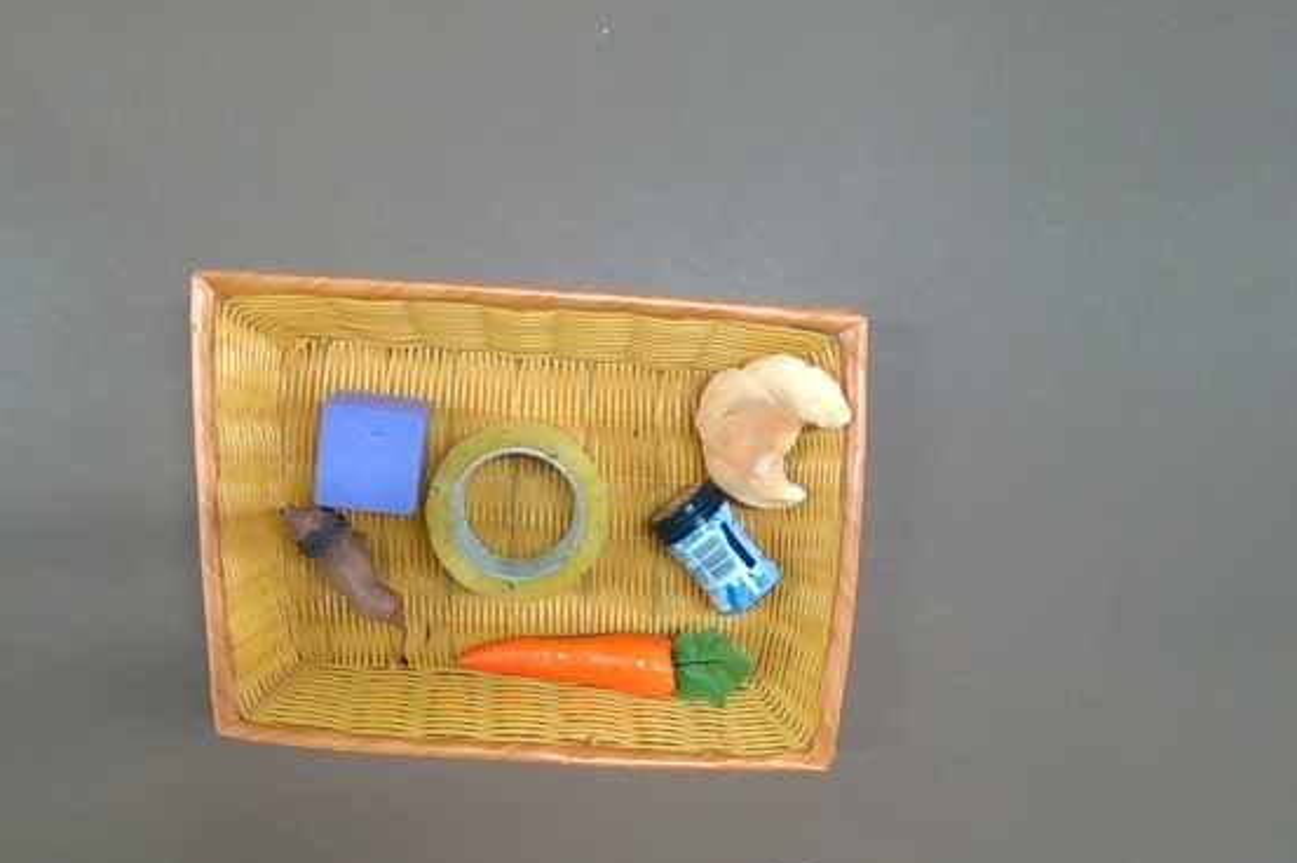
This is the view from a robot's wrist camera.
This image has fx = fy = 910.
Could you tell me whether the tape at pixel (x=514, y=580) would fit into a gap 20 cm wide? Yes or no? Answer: Yes
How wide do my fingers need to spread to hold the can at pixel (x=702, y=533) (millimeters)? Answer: 40 mm
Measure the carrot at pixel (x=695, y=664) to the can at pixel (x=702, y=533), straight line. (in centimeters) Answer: 8.5 cm
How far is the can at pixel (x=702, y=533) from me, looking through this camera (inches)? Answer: 22.0 in
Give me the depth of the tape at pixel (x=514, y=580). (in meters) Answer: 0.570 m
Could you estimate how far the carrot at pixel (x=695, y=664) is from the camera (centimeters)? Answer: 57.9 cm
